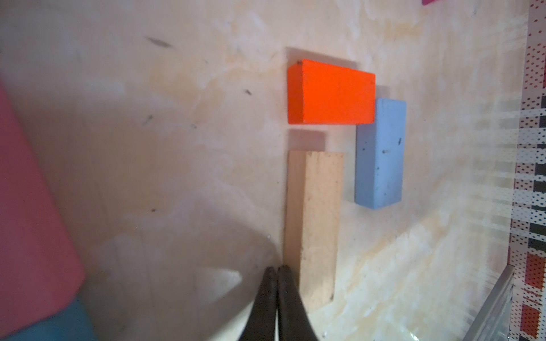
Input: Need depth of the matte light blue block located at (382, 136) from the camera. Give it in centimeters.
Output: Somewhere near 10.7cm.
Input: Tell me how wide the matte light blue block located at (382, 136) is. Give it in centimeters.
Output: About 3.0cm.
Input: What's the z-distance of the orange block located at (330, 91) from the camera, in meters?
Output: I'd estimate 0.088m.
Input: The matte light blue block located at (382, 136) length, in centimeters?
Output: 5.8cm, roughly.
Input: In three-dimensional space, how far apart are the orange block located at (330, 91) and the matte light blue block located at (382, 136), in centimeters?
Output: ~4.3cm
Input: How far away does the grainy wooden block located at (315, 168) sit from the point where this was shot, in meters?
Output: Approximately 0.086m.
